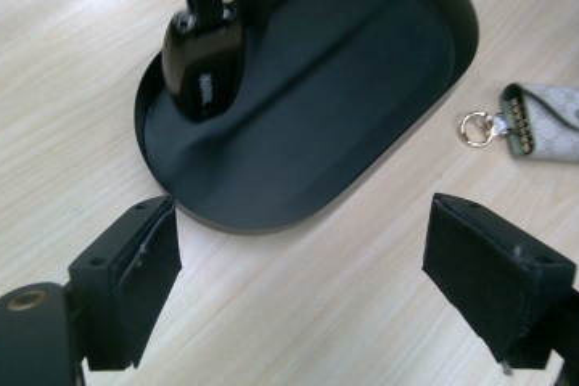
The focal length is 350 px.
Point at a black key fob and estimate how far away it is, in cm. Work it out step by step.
Location: (201, 61)
Edges: (163, 61), (242, 61)
Apparent span = 242 − 163 = 79 px
True span ≈ 4.1 cm
Distance from the camera = focal length × true span ÷ apparent span = 350 × 4.1 ÷ 79 = 18.2 cm
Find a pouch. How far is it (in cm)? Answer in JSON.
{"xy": [563, 121], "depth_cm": 27.1}
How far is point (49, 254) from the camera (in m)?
0.21
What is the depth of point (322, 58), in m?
0.28
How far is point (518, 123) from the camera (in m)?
0.28
